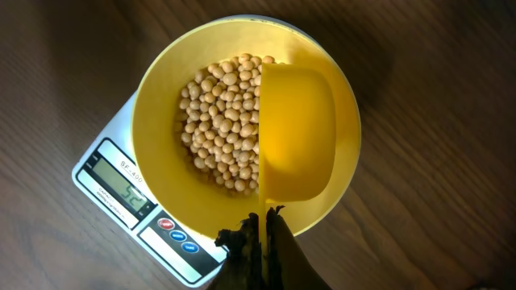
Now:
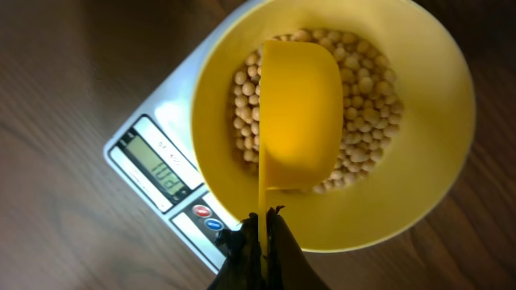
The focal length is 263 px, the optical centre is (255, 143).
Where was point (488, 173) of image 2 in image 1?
[418, 168]
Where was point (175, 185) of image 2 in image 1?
[139, 201]
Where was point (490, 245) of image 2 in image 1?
[432, 233]
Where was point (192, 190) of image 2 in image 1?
[155, 205]
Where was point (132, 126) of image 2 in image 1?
[96, 150]
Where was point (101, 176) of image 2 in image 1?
[72, 200]
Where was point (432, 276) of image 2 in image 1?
[387, 268]
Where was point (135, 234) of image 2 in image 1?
[107, 253]
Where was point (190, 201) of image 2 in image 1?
[154, 215]
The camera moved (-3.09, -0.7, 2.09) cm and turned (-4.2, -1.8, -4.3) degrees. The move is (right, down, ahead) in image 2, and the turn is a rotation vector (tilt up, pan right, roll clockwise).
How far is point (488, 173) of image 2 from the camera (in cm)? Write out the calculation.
Same point in image 1: (418, 168)
Lens distortion: small
With the camera's turn undone = (418, 168) rotated by (4.2, 1.8, 4.3) degrees = (427, 162)
Shift in x = 427 - 488 = -61 px
Pixels from centre = 427 - 255 = 172 px
Depth = (focal length * move right - pixels from centre * move ahead) / shift = (263 * (-3.09) - 172 * 2.09) / (-61) = (-812.67 - 359.48) / (-61) = -1172.15 / (-61) = 19.2 cm
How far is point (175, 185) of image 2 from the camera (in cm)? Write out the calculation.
Same point in image 1: (139, 201)
Lens distortion: small
With the camera's turn undone = (139, 201) rotated by (4.2, 1.8, 4.3) degrees = (147, 172)
Shift in x = 147 - 175 = -28 px
Pixels from centre = 147 - 255 = -108 px
Depth = (focal length * move right - pixels from centre * move ahead) / shift = (263 * (-3.09) - (-108) * 2.09) / (-28) = (-812.67 - (-225.72)) / (-28) = -586.95 / (-28) = 21.0 cm
